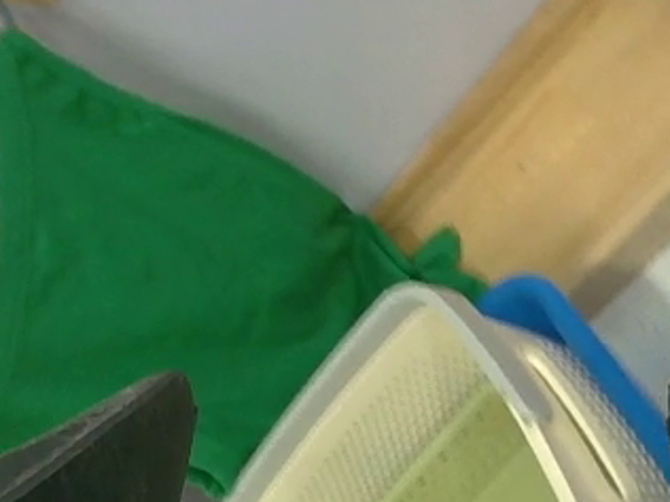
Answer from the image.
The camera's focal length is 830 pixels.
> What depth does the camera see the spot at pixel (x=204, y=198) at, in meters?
0.644
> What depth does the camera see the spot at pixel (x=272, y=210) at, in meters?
0.692
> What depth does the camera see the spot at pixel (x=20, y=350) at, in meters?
0.537
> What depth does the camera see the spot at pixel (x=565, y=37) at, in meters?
0.739
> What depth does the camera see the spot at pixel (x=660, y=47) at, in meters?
0.672
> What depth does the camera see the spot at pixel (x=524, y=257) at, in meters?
0.724
